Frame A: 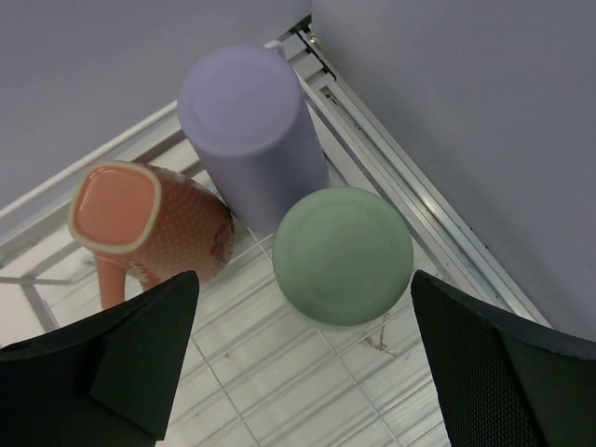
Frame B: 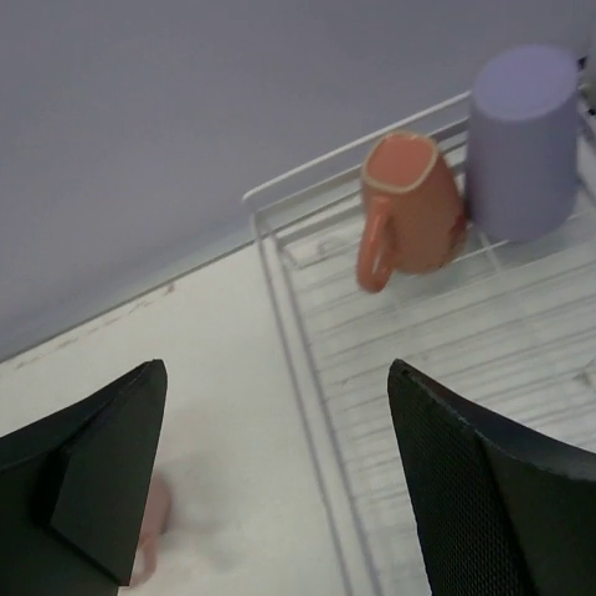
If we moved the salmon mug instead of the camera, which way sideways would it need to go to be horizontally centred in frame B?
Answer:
left
